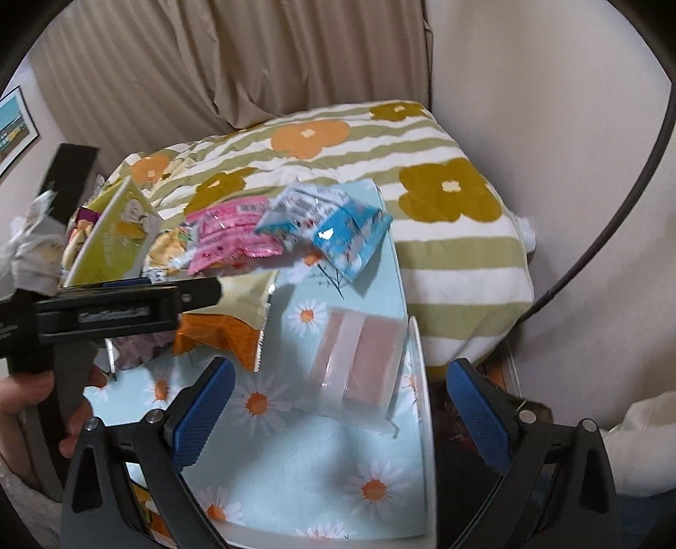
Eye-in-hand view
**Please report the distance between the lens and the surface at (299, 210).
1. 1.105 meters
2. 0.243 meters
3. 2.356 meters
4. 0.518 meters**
2

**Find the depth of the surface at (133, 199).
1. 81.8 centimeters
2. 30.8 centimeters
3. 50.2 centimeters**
2

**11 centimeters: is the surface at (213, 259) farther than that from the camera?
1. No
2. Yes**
2

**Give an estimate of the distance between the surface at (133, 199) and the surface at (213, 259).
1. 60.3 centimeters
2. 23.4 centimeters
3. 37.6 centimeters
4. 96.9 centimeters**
2

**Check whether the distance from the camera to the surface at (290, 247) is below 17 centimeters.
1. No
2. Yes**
1

